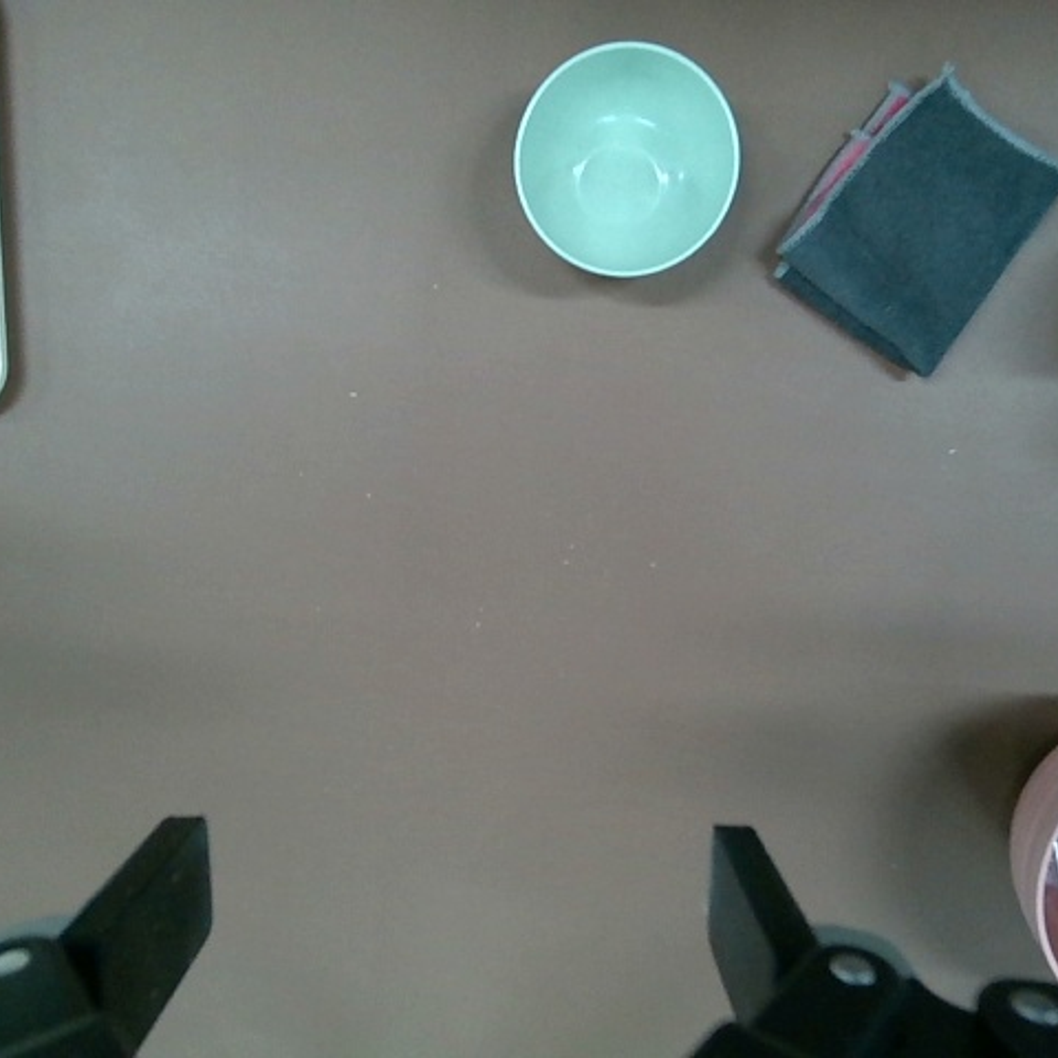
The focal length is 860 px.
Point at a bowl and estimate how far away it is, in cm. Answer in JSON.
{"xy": [629, 133], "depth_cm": 48.4}
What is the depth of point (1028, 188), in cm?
48.5
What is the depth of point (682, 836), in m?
0.566
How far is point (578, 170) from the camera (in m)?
0.490
